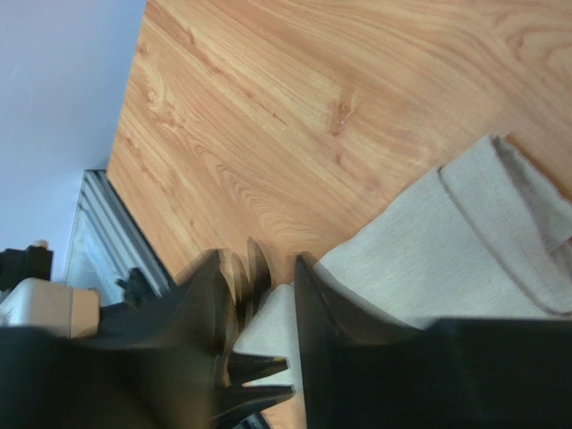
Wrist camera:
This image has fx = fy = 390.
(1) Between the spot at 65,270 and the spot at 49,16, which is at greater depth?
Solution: spot at 65,270
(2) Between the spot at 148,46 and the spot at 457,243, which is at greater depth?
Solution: spot at 148,46
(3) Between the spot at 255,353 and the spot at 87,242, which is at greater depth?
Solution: spot at 87,242
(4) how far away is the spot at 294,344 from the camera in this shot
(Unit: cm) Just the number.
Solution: 32.5
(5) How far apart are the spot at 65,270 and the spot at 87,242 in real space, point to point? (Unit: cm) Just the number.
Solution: 14.4
